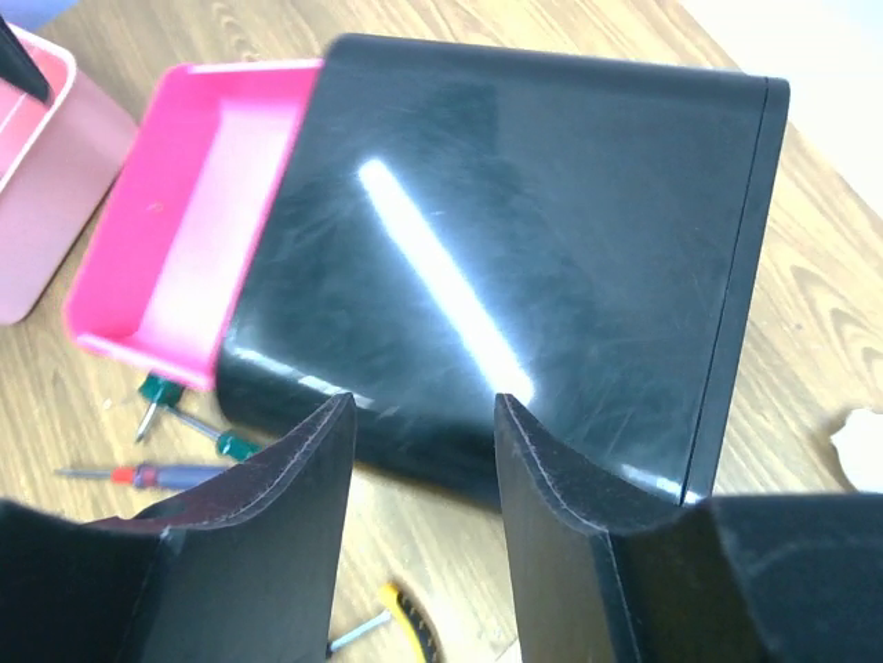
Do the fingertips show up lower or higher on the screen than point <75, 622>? higher
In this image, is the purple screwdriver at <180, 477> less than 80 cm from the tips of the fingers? yes
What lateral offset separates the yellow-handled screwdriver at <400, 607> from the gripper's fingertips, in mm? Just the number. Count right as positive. -23
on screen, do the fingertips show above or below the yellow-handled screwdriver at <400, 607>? above
